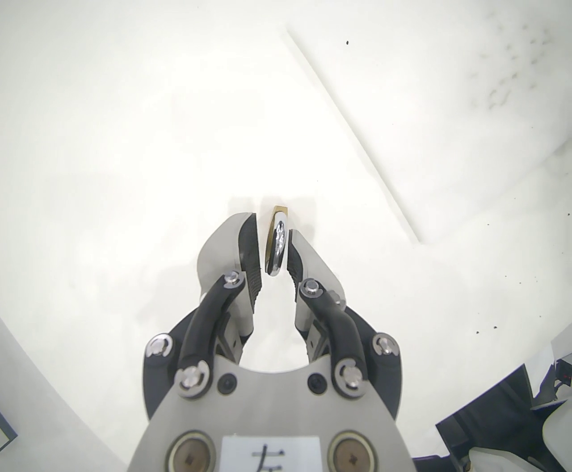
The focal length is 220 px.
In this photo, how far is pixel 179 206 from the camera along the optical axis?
6.46 inches

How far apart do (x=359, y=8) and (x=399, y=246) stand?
0.603 ft

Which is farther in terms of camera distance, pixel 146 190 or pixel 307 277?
pixel 146 190

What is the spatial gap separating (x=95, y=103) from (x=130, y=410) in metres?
0.271

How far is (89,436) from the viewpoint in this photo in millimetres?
196

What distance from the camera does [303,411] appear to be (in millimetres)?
53

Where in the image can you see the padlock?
(276, 237)

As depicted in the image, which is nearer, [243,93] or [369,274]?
[243,93]

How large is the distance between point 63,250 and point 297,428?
21.8 centimetres

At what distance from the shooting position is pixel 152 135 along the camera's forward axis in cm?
15.5

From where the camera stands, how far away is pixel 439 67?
0.499 ft

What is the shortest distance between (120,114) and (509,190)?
1.055ft

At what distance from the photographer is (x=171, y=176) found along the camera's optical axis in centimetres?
16.0

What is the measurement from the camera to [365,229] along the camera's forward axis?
171mm

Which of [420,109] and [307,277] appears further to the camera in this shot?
[420,109]

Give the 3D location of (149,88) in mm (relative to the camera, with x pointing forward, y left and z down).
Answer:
(150, 94, -108)

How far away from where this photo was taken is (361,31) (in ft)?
0.485

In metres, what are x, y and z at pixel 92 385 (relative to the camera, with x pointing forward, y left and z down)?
(0.186, 0.175, 0.142)
